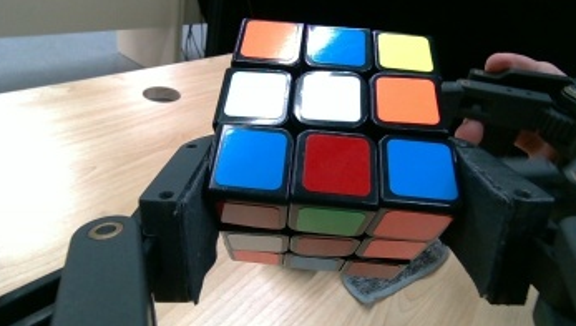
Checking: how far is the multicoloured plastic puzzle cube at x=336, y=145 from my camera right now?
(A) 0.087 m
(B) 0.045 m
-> A
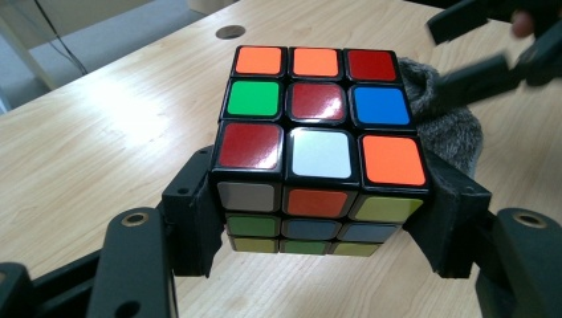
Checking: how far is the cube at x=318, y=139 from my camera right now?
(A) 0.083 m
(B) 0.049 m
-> A
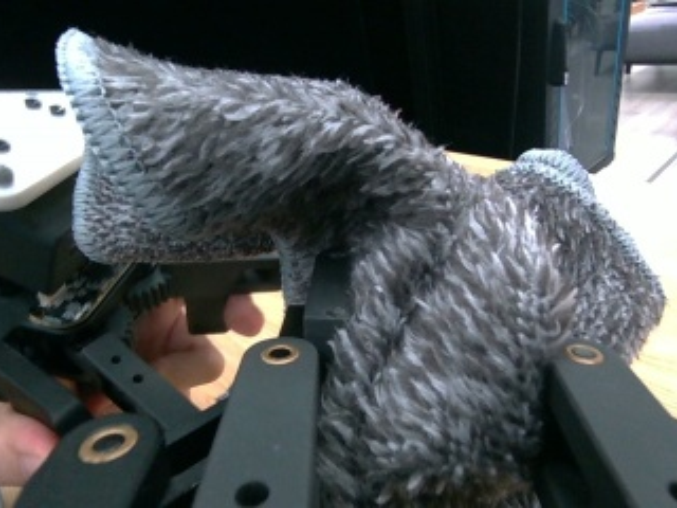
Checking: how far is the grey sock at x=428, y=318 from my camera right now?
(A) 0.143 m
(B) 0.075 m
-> B
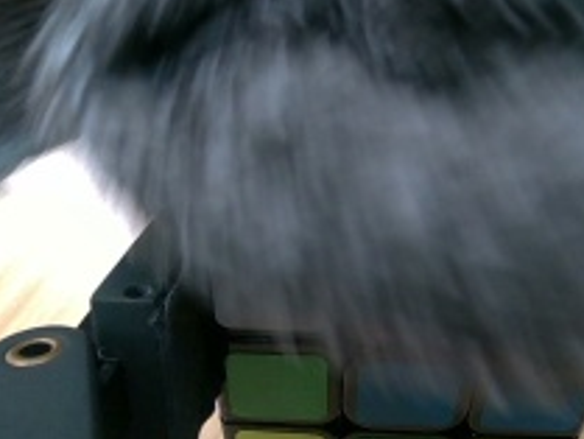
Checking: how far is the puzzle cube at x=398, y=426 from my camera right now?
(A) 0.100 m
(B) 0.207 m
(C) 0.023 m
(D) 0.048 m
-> A
